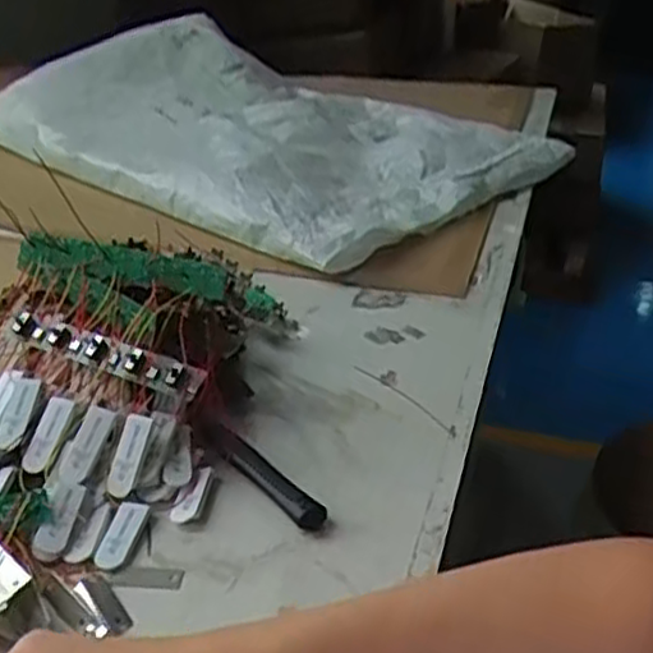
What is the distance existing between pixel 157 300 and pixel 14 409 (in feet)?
0.441

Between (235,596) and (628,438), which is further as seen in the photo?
(628,438)

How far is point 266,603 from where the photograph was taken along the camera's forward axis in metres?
0.520

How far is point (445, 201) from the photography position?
1135mm

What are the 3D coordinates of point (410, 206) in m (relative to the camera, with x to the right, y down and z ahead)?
(0.109, -0.156, 1.111)

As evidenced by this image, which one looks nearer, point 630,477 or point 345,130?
point 630,477

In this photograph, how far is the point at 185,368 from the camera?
0.612 m

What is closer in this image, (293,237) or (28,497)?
(28,497)

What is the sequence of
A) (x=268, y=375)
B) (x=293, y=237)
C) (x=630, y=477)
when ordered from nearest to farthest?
(x=268, y=375) < (x=293, y=237) < (x=630, y=477)

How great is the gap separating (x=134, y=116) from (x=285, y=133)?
0.908 feet

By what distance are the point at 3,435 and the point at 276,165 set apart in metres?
0.620

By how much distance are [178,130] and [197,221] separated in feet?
1.113

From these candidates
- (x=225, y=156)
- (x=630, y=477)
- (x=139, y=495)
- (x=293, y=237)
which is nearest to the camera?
(x=139, y=495)

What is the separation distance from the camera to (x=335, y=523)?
0.575 meters

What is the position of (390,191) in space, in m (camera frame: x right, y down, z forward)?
(0.085, -0.180, 1.140)

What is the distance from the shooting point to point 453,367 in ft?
2.527

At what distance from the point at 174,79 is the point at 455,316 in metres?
0.884

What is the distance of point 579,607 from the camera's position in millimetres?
391

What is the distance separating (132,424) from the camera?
601 mm

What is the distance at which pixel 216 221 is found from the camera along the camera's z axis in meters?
1.030

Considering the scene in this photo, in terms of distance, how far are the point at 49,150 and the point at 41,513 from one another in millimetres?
856

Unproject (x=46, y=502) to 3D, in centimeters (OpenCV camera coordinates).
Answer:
(-18.6, 11.7, 56.2)

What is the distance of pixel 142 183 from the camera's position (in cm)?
111.2
